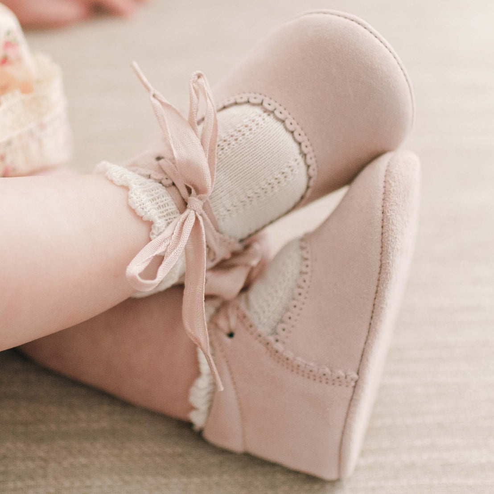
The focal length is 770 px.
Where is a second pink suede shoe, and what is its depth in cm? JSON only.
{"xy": [316, 332], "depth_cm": 24.2}
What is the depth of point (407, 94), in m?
0.250
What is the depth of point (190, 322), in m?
0.227
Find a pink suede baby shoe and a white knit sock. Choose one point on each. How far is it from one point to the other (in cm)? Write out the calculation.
Pink suede baby shoe: at (261, 150), depth: about 24.3 cm
White knit sock: at (238, 178), depth: about 24.3 cm
Gap in the image plane: about 1.2 cm
Depth gap = 24.3 - 24.3 = 0.0 cm
Distance = sqrt(gap in the image plane^2 + depth gap^2) = sqrt(1.2^2 + 0.0^2) = 1.2 cm
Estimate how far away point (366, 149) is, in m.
0.256
